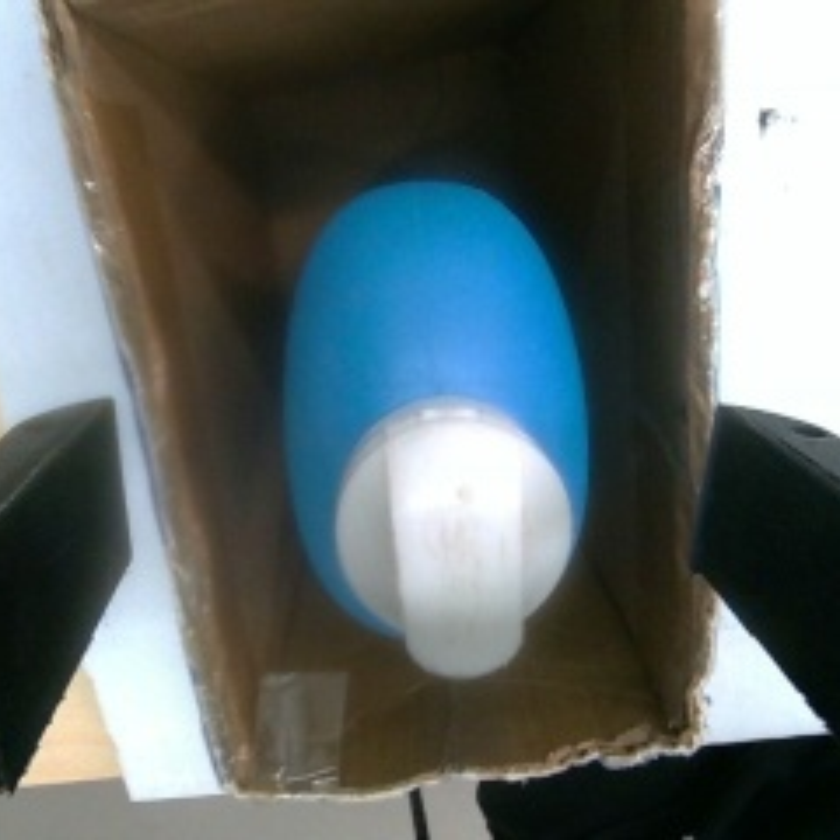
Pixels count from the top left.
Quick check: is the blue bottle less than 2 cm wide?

no

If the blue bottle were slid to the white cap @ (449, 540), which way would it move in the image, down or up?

down

